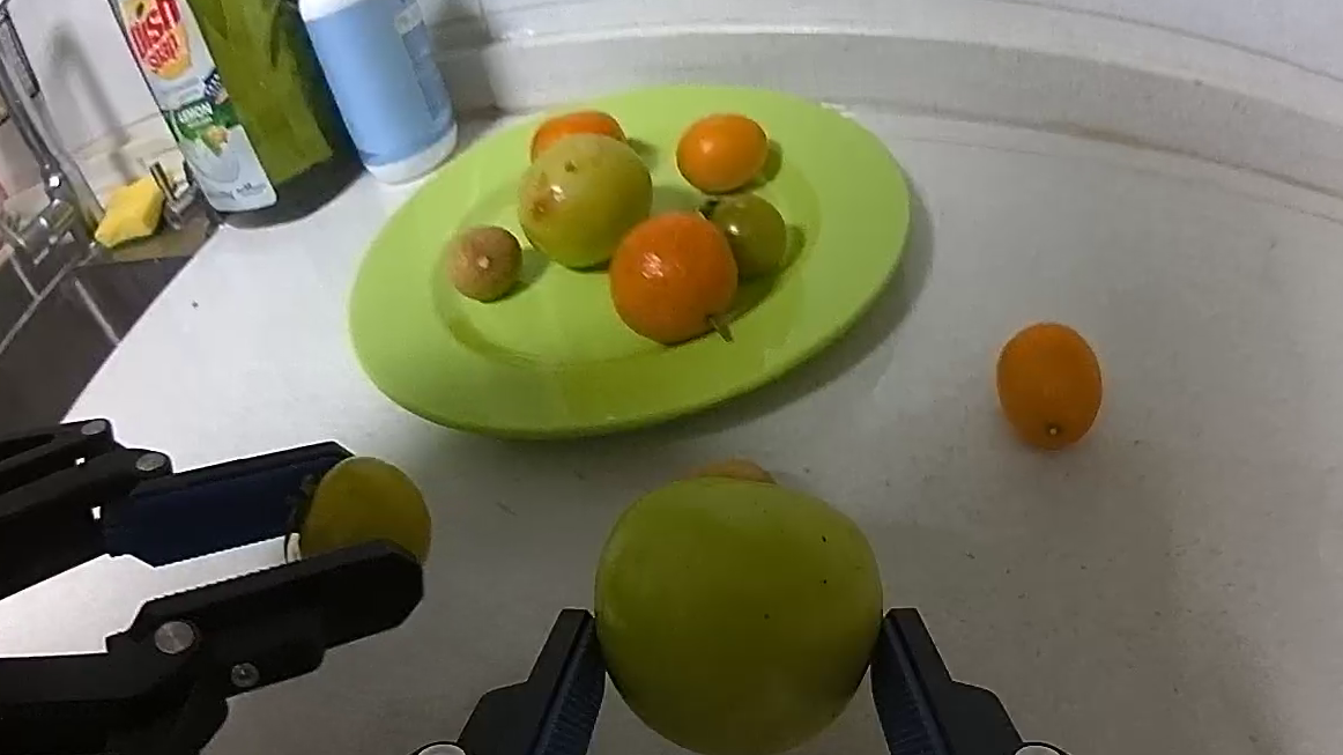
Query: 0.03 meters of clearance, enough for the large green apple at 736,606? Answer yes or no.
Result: no
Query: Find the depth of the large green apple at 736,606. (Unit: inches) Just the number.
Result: 3.9
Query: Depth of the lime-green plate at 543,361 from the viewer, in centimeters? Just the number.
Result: 23.1
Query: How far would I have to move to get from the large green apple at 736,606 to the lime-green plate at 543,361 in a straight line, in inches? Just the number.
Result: 6.1
